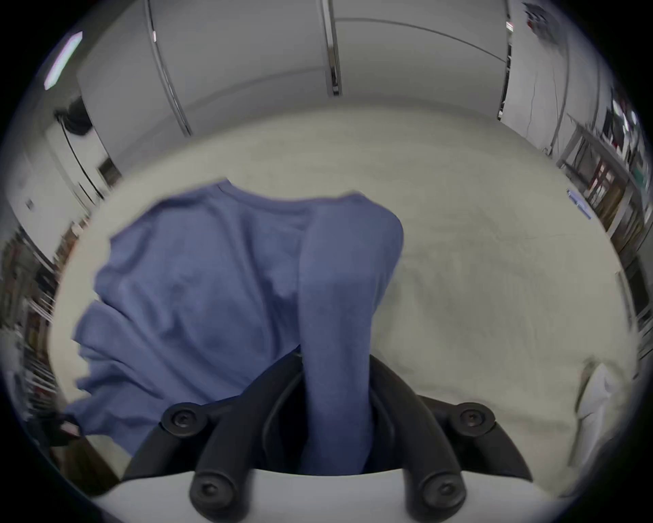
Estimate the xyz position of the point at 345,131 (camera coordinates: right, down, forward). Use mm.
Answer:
(38, -259, 329)

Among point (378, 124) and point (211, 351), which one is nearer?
point (211, 351)

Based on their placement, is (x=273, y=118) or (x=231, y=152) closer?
(x=231, y=152)

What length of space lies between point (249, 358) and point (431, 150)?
38.6 centimetres

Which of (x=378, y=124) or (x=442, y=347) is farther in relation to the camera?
(x=378, y=124)

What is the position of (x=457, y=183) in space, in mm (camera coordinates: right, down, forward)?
(173, -103, 203)

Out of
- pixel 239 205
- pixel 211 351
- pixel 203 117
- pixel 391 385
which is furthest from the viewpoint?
pixel 203 117

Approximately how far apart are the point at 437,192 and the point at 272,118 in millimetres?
597

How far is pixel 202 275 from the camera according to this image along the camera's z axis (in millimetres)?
209

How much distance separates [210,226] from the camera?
25.3 centimetres

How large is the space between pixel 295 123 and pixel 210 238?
0.39 meters

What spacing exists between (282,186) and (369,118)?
33.5 cm

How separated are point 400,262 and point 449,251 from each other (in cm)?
5.0

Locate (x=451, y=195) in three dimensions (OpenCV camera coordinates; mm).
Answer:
(149, -79, 191)

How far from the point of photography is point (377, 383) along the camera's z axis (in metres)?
0.10

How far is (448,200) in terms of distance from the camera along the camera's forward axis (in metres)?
0.19

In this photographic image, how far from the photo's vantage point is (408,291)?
0.14 m

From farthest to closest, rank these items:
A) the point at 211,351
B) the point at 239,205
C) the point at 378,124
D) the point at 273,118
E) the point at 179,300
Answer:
the point at 273,118 > the point at 378,124 > the point at 239,205 > the point at 179,300 > the point at 211,351

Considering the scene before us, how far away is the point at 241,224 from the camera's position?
24.1 cm

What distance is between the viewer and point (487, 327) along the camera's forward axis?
109 millimetres

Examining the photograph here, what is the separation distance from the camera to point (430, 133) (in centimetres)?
30.7

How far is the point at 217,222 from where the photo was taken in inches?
10.06

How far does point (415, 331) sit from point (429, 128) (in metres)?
0.44
